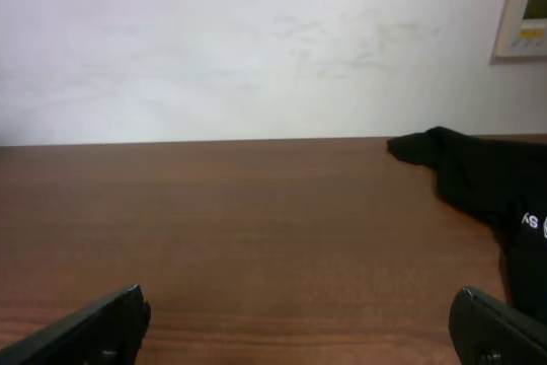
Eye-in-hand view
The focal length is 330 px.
**From the camera, how far is the black garment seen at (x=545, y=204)?
(a) 35.8 cm (b) 77.5 cm (c) 16.5 cm**
(a) 35.8 cm

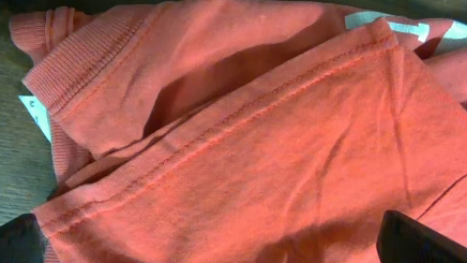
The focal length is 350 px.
**From the camera, how far is the T-shirt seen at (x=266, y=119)?
(a) 15.7 cm (b) 33.0 cm**
(a) 15.7 cm

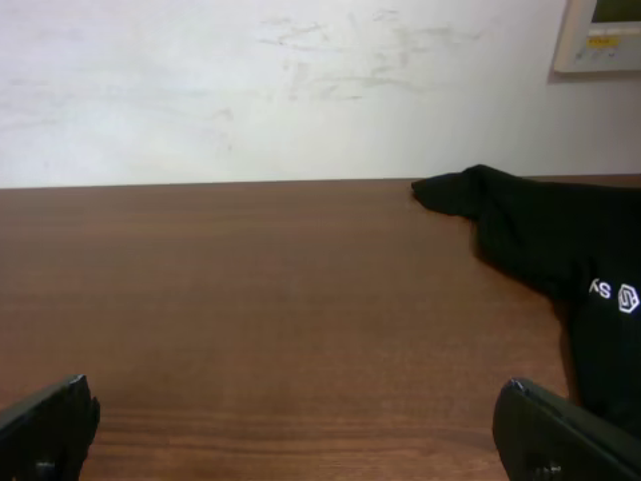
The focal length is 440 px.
**From the camera, how far is the small white logo seen at (x=628, y=298)?
(a) 34.0 cm (b) 52.3 cm**
(a) 34.0 cm

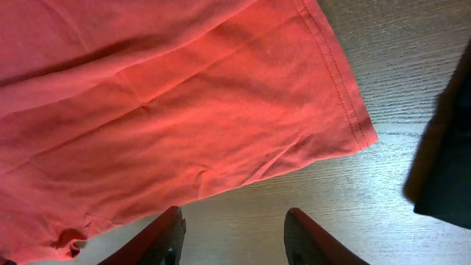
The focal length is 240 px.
**From the camera, how far is the black garment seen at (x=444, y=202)?
(a) 151.7 cm (b) 19.7 cm (c) 39.0 cm (d) 76.9 cm**
(b) 19.7 cm

